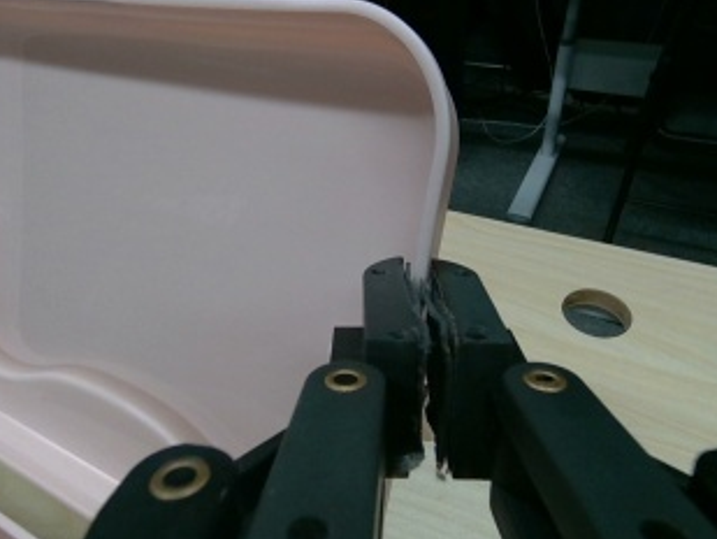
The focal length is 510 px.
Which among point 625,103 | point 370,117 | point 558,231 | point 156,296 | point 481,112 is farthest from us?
point 481,112

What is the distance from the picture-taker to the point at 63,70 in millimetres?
185

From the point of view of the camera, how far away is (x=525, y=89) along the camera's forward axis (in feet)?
6.37

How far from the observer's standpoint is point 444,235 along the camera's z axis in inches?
17.95

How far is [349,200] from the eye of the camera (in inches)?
5.43

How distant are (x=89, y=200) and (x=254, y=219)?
2.87 inches

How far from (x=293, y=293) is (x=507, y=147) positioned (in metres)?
1.73

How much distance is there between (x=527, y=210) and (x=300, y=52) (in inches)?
55.27

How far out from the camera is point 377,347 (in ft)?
0.25

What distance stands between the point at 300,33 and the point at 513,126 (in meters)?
1.87

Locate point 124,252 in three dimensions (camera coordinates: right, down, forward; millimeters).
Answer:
(-85, -6, 186)

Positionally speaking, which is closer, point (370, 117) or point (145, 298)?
point (370, 117)

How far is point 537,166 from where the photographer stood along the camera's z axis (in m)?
1.60

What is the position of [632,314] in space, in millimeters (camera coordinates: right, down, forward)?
(204, 34, 369)

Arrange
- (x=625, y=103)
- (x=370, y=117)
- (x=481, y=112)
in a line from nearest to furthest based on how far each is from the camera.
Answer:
1. (x=370, y=117)
2. (x=625, y=103)
3. (x=481, y=112)

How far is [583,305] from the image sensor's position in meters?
0.39

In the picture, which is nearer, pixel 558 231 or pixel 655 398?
pixel 655 398

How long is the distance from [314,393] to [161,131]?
0.14 meters

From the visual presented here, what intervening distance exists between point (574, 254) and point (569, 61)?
1224mm

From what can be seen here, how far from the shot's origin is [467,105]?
6.593 ft

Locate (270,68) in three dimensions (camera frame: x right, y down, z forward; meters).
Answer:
(-0.025, -0.058, 0.146)

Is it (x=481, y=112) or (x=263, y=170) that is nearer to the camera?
(x=263, y=170)

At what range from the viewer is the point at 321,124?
140mm
